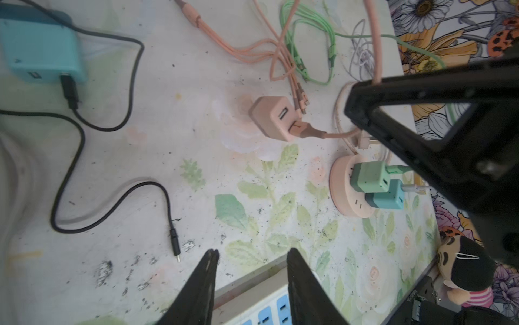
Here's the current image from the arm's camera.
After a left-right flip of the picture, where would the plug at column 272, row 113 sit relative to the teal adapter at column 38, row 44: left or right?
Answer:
left
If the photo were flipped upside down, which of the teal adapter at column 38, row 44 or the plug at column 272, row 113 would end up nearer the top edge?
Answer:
the plug
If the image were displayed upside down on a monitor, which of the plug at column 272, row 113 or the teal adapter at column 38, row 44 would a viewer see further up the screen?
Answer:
the plug
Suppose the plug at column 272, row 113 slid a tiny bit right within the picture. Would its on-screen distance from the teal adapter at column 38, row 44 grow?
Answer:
yes
